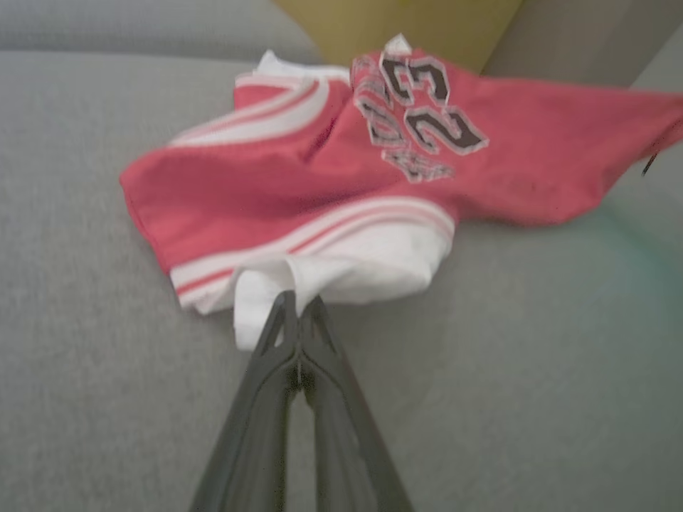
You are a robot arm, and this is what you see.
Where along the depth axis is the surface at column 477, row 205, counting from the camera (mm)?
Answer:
231 millimeters
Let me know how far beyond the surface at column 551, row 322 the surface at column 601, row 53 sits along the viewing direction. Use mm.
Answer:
415 millimeters
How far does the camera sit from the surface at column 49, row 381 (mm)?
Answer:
100 millimeters
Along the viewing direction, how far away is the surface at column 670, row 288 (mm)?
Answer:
307 millimeters
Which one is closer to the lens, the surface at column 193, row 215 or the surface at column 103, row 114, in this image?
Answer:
the surface at column 193, row 215
